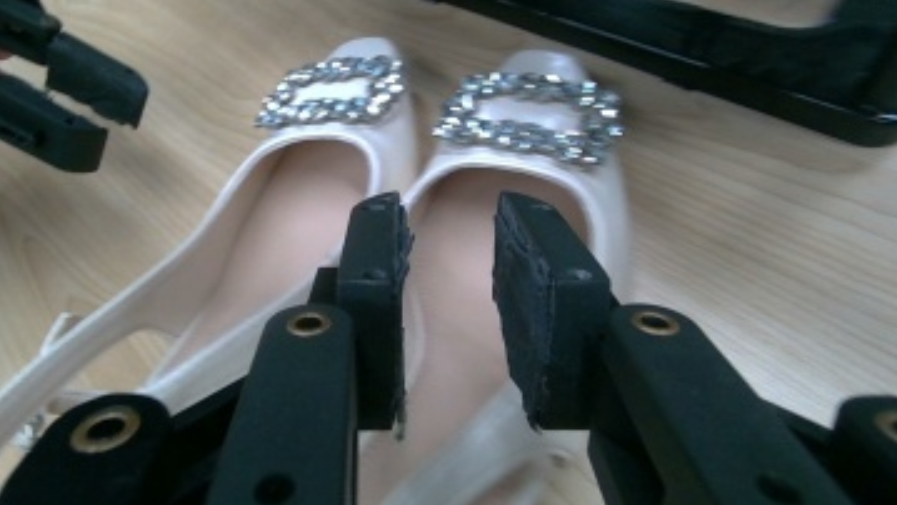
Check the length of the rhinestone buckle at (578,146). Answer in cm. close to 5.7 centimetres
